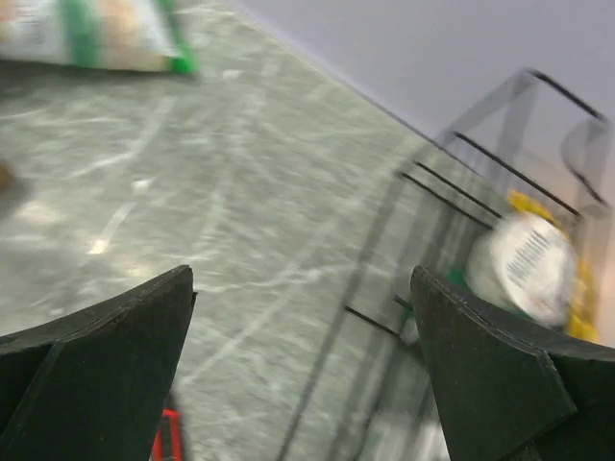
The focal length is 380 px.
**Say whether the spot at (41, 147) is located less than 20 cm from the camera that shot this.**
no

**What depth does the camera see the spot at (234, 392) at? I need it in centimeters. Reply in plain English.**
I'd estimate 41.8 cm.

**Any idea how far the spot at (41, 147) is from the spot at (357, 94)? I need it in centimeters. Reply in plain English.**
Estimated: 41.7 cm.

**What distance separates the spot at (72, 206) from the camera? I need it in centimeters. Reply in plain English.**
41.6 cm or so.

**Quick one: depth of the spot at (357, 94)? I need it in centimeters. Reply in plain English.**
I'd say 57.1 cm.

